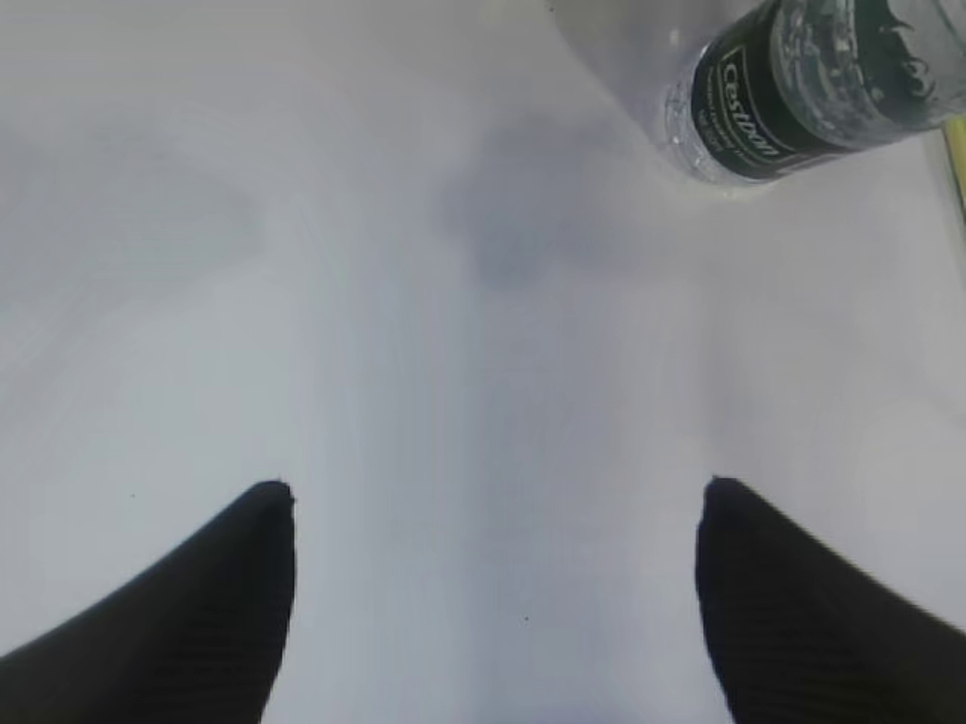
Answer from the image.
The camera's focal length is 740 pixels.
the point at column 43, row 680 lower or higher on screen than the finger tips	lower
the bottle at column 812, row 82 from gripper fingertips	6.7 in
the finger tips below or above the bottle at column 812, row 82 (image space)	below
